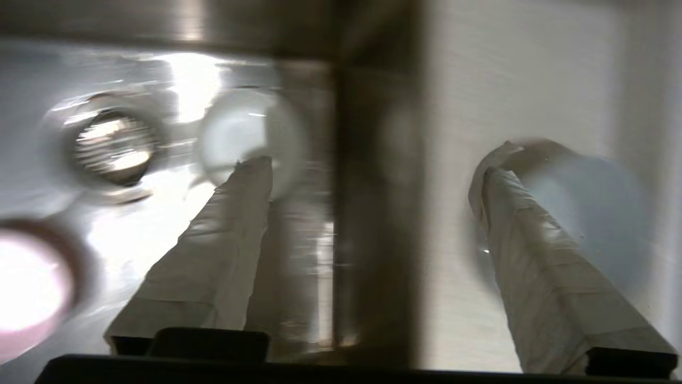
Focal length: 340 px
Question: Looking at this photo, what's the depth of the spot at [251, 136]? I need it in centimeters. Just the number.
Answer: 40.3

